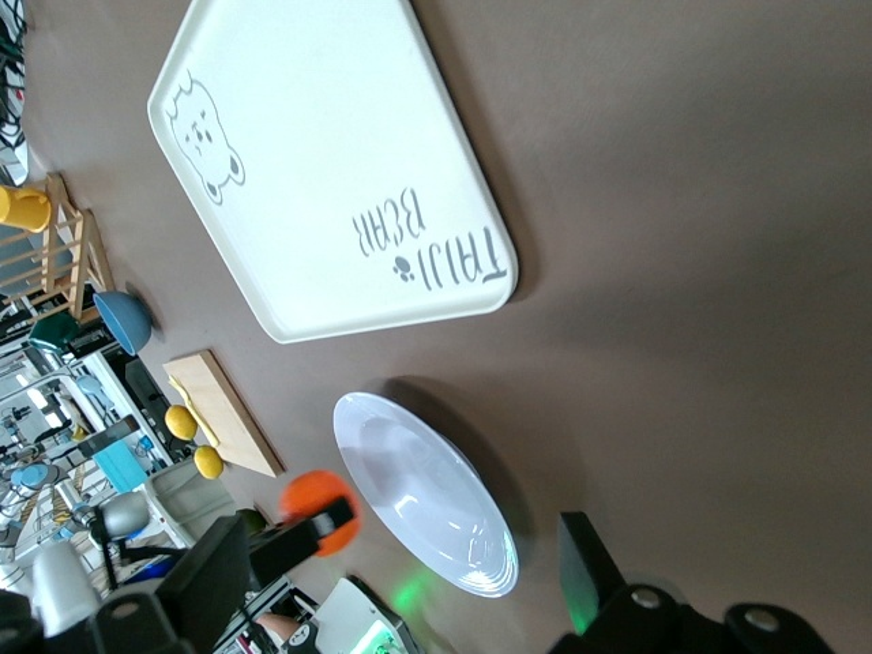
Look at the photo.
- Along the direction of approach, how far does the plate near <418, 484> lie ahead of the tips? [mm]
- 340 mm from the fingertips.
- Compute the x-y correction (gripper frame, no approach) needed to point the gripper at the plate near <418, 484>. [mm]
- It's 6 mm to the left and 133 mm down in the gripper's frame.
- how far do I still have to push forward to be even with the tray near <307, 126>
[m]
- That'd be 0.224 m.
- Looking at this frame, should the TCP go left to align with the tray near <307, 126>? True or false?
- True
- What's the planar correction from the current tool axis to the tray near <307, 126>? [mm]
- Aligning the claw with the tray near <307, 126> in the tool frame takes 79 mm to the left and 176 mm up.
